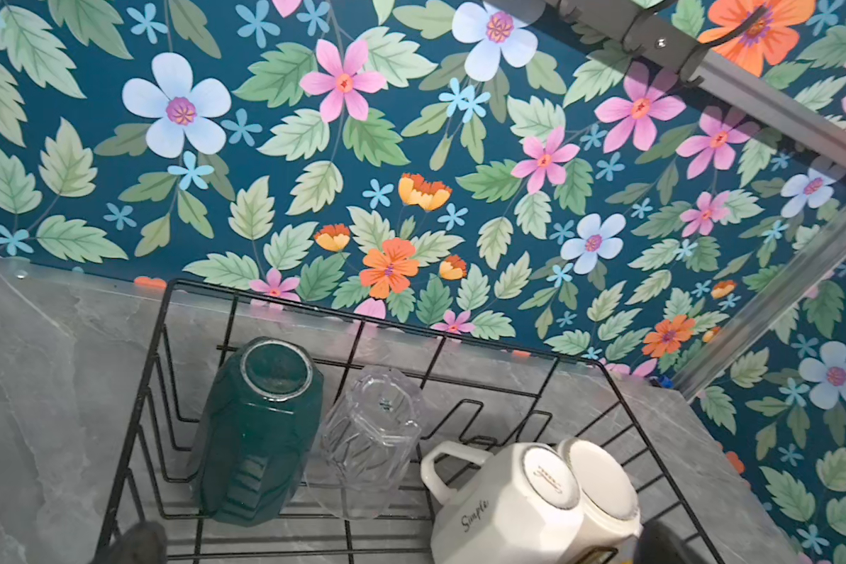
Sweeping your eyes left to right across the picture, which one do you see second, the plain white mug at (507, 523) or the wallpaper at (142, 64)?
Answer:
the plain white mug
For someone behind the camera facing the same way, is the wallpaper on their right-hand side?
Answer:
no
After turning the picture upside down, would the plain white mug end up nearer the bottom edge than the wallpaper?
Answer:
no
